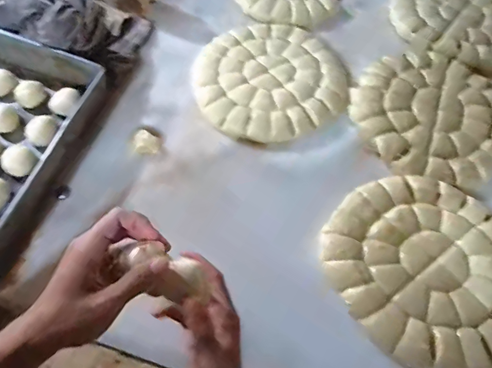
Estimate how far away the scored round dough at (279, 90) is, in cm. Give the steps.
Endpoints: (191, 82), (348, 82)
Physical size ≈ 27.8 cm
Apparent size = 348 − 191 = 157 px
Focal length ≈ 410 px
Distance from the camera = focal length × physical size ÷ apparent size = 410 × 27.8 ÷ 157 = 72.6 cm
